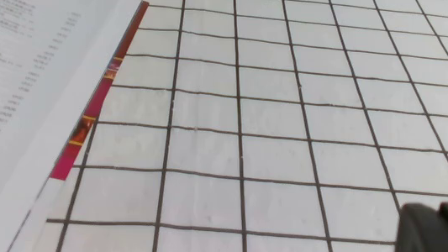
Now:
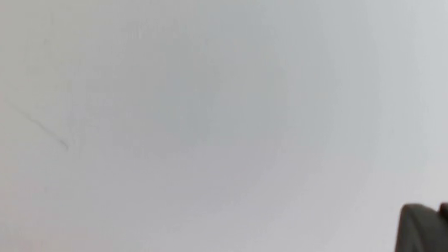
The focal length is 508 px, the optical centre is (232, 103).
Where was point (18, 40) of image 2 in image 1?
out of view
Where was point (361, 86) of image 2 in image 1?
out of view
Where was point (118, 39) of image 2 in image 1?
out of view
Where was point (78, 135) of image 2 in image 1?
out of view
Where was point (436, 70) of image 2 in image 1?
out of view
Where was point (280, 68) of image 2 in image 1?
out of view
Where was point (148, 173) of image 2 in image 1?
out of view
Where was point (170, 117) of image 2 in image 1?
out of view
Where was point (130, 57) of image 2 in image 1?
out of view
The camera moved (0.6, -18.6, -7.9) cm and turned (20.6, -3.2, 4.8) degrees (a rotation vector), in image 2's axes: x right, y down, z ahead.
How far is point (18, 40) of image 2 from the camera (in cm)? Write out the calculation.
Same point in image 1: out of view, so can't triangulate
Depth by eye ≈ 52.3 cm
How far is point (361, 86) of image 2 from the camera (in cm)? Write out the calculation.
Same point in image 1: out of view, so can't triangulate
Depth by eye ≈ 53.9 cm
